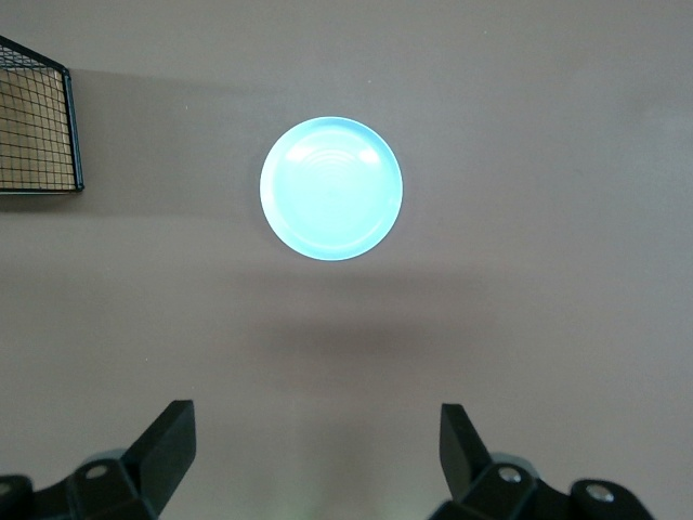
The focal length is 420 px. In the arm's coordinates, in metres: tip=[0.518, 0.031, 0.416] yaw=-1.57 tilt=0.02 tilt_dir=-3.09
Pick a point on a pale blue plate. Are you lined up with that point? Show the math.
Pale blue plate: pixel (330, 181)
Going straight down, the gripper lands at: (338, 262)
Offset right in the picture ~ -0.007 m
Offset up in the picture ~ 0.111 m
Picture right, in the arm's axes = (cos(yaw), sin(yaw)) = (cos(-1.57), sin(-1.57)) = (0.001, -1.000)
Picture up, in the arm's axes = (-sin(yaw), cos(yaw)) = (1.000, 0.001)
Move = offset right * picture right + offset up * picture up = -0.007 * (0.001, -1.000) + 0.111 * (1.000, 0.001) = (0.111, 0.007) m
Goal = tip + move = (0.518, 0.031) + (0.111, 0.007) = (0.629, 0.038) m
Length of the move = sqrt(0.111**2 + 0.007**2) = 0.111 m
Lined up (within 0.02 m)? 0.111 >= 0.02, so no
